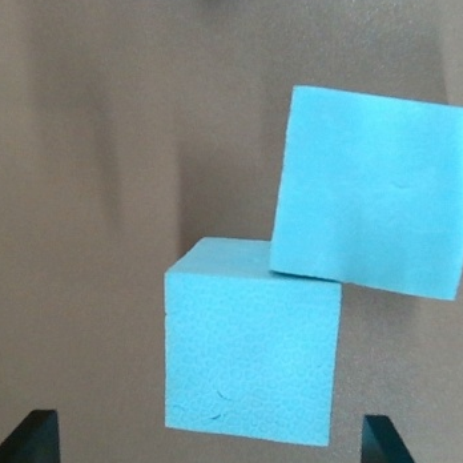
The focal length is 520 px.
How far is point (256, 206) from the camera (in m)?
0.226
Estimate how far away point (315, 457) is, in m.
0.248
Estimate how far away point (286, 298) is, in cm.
16.9
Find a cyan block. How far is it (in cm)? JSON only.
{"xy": [249, 330], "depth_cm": 17.3}
